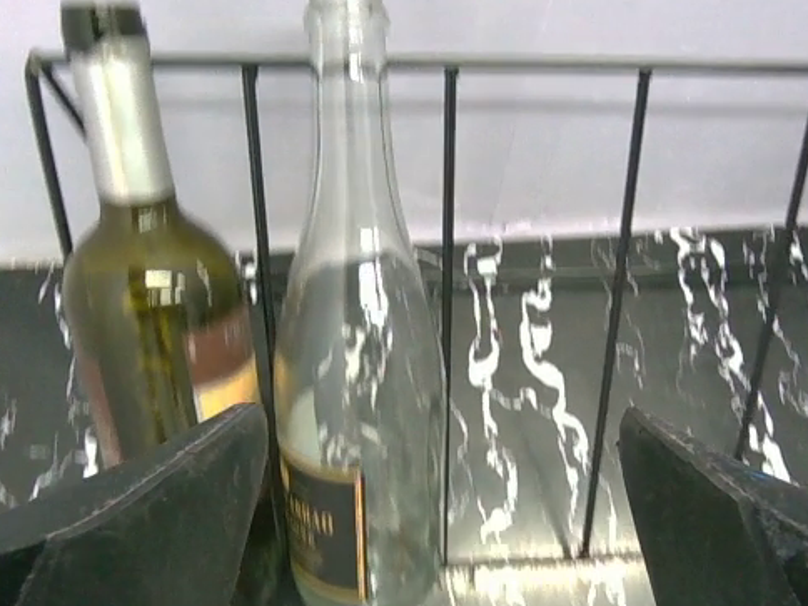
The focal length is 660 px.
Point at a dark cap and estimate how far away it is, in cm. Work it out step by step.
Position in the image: (89, 19)
Edge pixels: (62, 27), (140, 18)
Size in pixels = sqrt((140 - 62)**2 + (27 - 18)**2) = 79 px
Actual size ~ 2.6 cm
Distance = focal length * actual size / size in pixels = 660 * 2.6 / 79 = 21.7 cm
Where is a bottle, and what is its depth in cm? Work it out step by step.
Position in the image: (356, 358)
Edge pixels: (284, 305), (426, 299)
Size in pixels = sqrt((426 - 284)**2 + (305 - 299)**2) = 142 px
Actual size ~ 6.3 cm
Distance = focal length * actual size / size in pixels = 660 * 6.3 / 142 = 29.3 cm
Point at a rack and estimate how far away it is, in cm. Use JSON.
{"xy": [598, 62], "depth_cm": 33.0}
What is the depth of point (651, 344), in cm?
46.4
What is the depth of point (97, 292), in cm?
25.6
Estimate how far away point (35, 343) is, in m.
0.430
